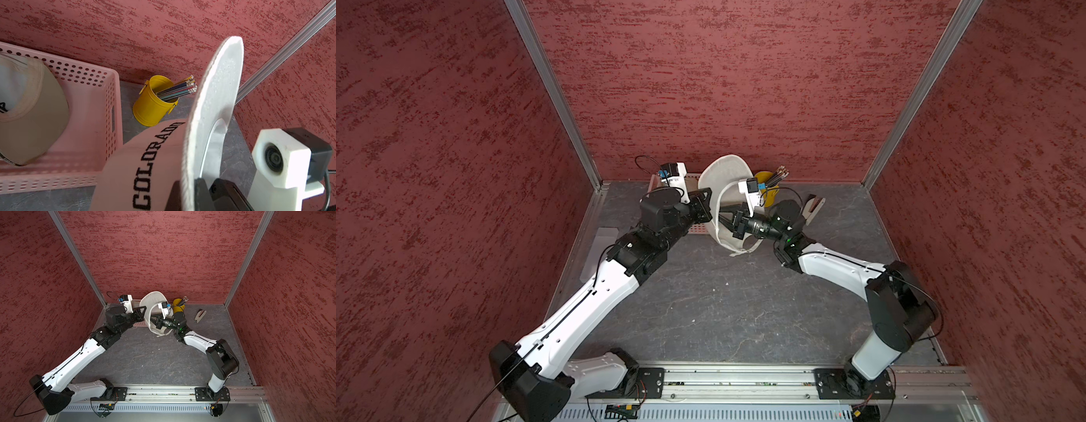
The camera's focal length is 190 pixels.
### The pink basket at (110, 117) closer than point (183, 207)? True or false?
False

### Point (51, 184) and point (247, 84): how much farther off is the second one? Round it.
~47 centimeters

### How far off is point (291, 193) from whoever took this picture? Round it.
~14 centimeters

